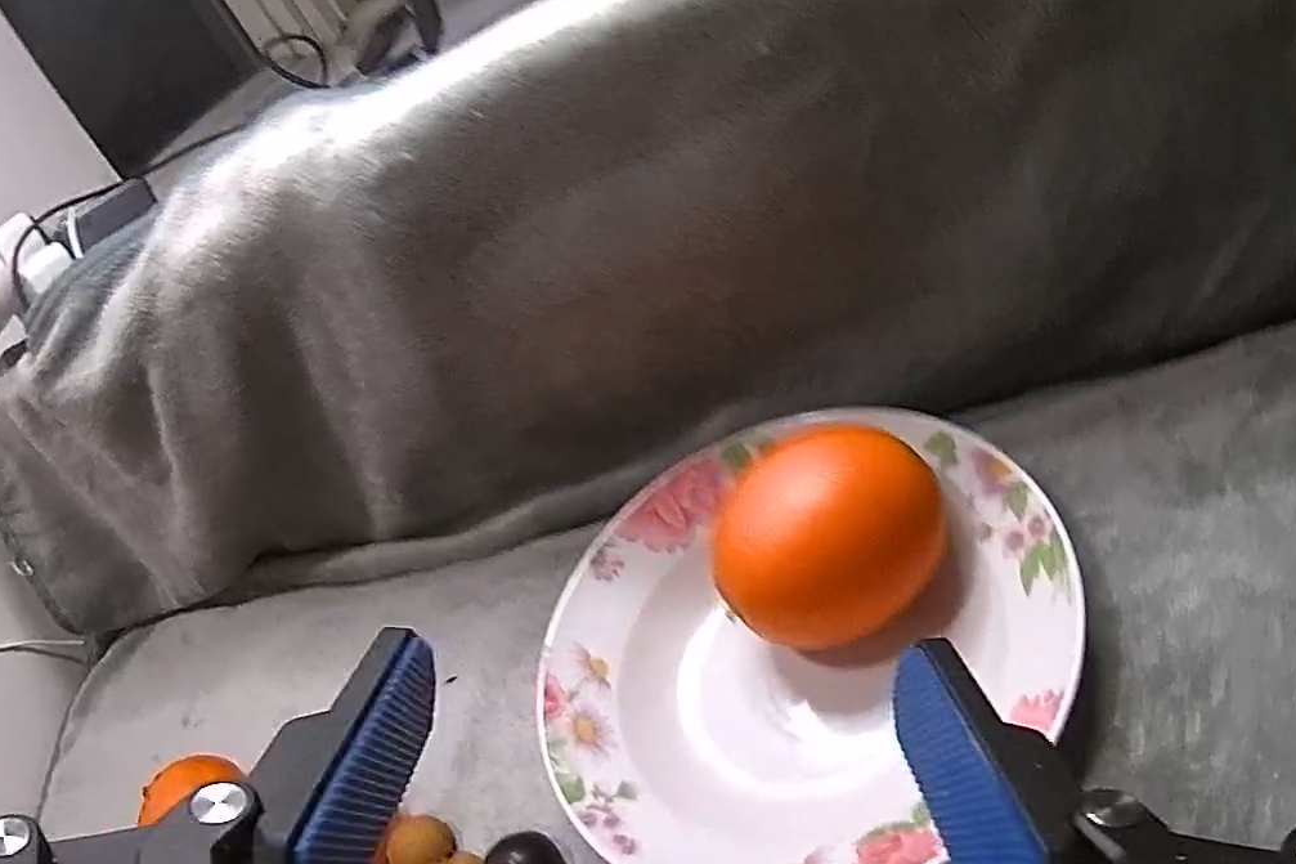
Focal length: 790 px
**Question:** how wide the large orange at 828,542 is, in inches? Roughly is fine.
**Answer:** Looks like 3 in.

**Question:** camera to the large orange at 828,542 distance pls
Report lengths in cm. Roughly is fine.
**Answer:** The depth is 21 cm.

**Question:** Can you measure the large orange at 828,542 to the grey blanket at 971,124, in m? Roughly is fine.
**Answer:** Roughly 0.13 m in a straight line.

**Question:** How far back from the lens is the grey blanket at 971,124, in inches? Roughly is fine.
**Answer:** The grey blanket at 971,124 sits about 8 in away.

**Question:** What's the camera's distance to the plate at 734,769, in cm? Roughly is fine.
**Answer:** Roughly 24 cm from the viewpoint.

